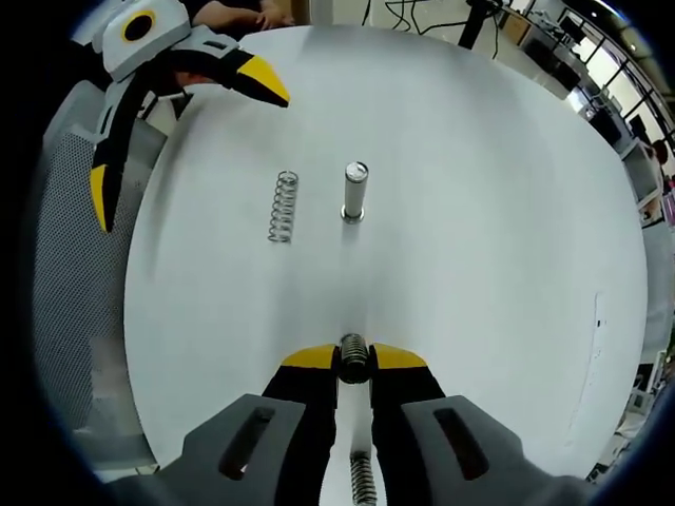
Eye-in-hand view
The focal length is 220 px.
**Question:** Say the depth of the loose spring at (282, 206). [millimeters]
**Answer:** Approximately 159 mm.

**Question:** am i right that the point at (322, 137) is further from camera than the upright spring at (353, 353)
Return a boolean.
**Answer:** True

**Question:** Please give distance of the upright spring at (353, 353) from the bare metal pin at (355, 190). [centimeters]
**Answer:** Approximately 9 cm.

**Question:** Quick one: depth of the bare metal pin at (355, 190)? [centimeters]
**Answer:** Approximately 11 cm.

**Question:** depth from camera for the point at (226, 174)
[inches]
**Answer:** Approximately 7 in.

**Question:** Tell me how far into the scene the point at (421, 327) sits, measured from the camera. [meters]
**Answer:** Approximately 0.14 m.

